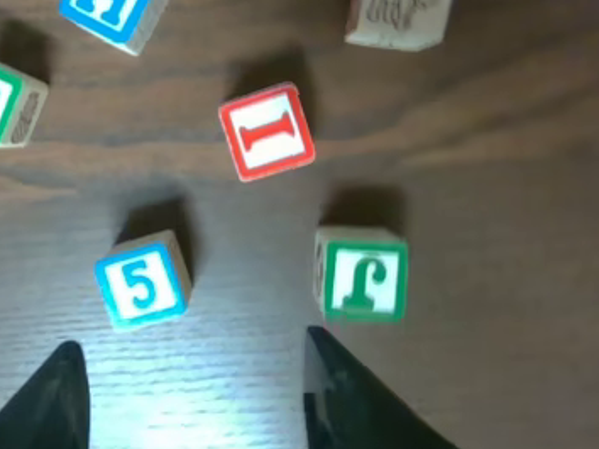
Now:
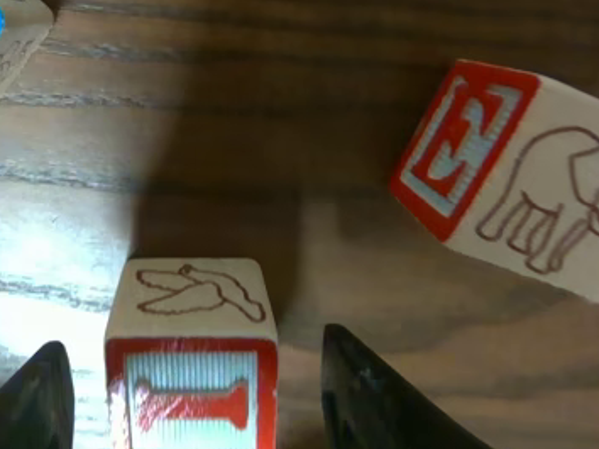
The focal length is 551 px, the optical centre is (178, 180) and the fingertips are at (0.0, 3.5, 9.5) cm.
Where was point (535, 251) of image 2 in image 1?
[396, 20]
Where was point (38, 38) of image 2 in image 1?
[165, 4]
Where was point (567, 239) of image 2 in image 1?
[408, 12]
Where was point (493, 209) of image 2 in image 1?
[370, 5]
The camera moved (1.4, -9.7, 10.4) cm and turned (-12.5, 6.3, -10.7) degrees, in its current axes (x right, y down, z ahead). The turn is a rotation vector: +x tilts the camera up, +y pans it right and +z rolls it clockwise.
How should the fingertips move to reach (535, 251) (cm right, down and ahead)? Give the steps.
Same point in image 1: (396, 20)
Lens distortion: small
Corrected for the turn = (396, 20) rotated by (12.5, -6.3, 10.7) degrees = (382, -69)
Shift in y = -69 - 251 = -320 px
Pixels from centre = -69 - 180 = -249 px
Depth = (focal length * move down - pixels from centre * move ahead) / shift = (551 * (-9.7) - (-249) * 10.4) / (-320) = (-5344.7 - (-2589.6)) / (-320) = -2755.1 / (-320) = 8.6 cm
Right of the camera = (x - centre x) * depth / focal length = (535 - 178) * 8.6 / 551 = 5.6 cm
Down from the camera = (y - centre y) * depth / focal length = (251 - 180) * 8.6 / 551 = 1.1 cm
Offset = (right, down, depth) - fingertips = (5.6, 1.1, 8.6) - (0.0, 3.5, 9.5) = (5.6, -2.4, -0.9) cm
Would the fingertips close on that exact spot? no
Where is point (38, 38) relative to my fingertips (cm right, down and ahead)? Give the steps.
Same point in image 1: (165, 4)
Lens distortion: small
Corrected for the turn = (165, 4) rotated by (12.5, -6.3, 10.7) degrees = (148, -147)
Shift in y = -147 - 38 = -185 px
Pixels from centre = -147 - 180 = -327 px
Depth = (focal length * move down - pixels from centre * move ahead) / shift = (551 * (-9.7) - (-327) * 10.4) / (-185) = (-5344.7 - (-3400.8)) / (-185) = -1943.9 / (-185) = 10.5 cm
Right of the camera = (x - centre x) * depth / focal length = (38 - 178) * 10.5 / 551 = -2.7 cm
Down from the camera = (y - centre y) * depth / focal length = (38 - 180) * 10.5 / 551 = -2.7 cm
Offset = (right, down, depth) - fingertips = (-2.7, -2.7, 10.5) - (0.0, 3.5, 9.5) = (-2.7, -6.2, 1.0) cm
Would the fingertips close on that exact spot? no
